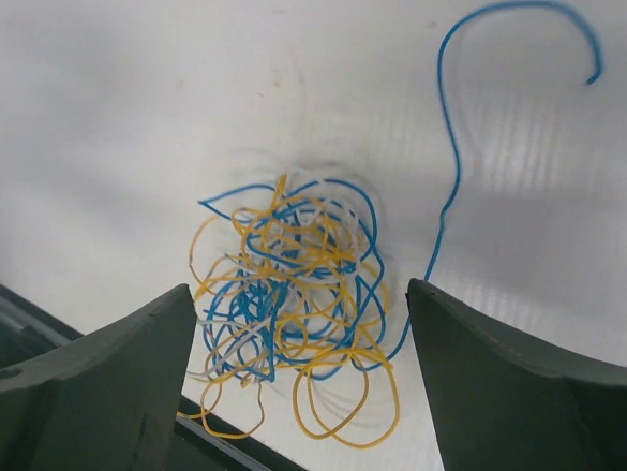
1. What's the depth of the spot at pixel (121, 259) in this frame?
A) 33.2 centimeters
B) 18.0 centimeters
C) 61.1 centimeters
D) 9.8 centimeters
A
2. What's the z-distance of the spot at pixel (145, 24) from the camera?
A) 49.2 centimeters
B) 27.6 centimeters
B
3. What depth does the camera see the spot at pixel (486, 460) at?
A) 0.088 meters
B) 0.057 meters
A
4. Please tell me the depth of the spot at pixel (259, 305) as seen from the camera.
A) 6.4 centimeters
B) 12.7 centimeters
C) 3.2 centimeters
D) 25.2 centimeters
D
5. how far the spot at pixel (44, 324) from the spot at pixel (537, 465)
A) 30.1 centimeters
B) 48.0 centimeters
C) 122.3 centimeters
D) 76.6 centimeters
B
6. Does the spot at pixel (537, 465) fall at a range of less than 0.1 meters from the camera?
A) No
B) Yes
B
